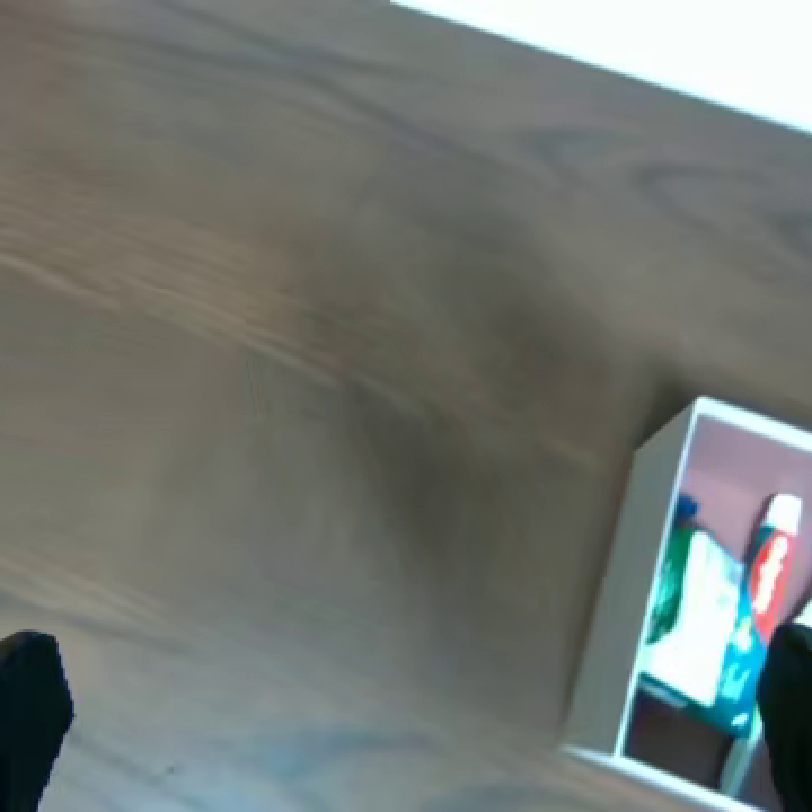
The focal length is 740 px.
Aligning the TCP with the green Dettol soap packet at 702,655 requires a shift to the right.
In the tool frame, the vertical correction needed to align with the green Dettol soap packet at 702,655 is 22.4 centimetres down.
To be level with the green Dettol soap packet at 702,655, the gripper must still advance 22.7 centimetres.
